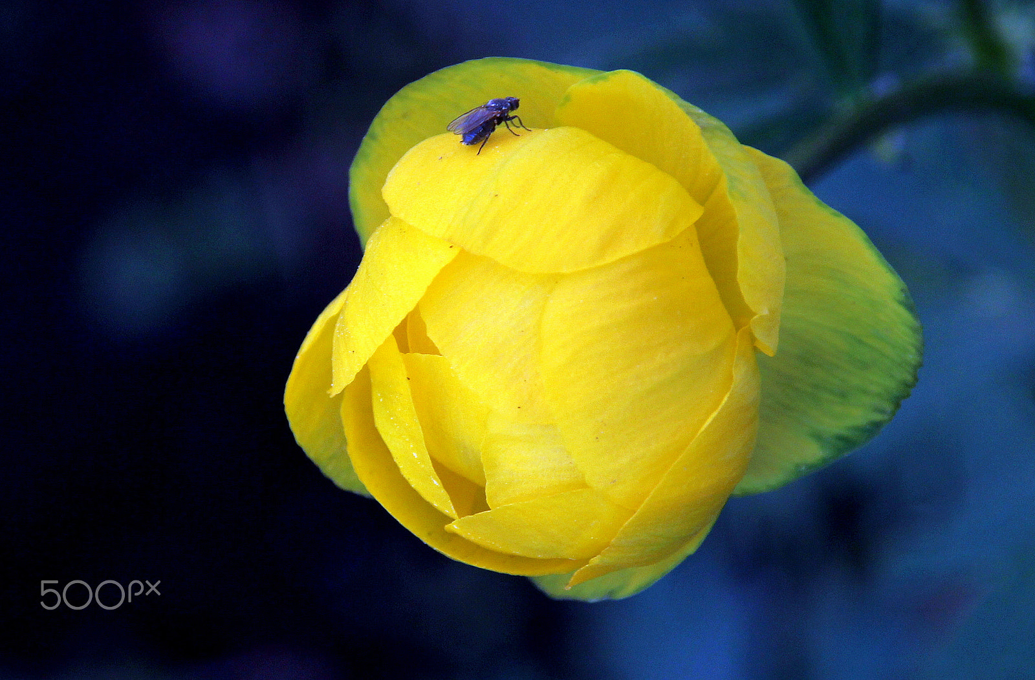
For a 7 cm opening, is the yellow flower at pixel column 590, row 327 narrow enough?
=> yes
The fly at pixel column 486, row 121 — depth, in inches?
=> 2.8 in
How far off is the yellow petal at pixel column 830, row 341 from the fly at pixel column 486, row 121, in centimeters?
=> 2.8 cm
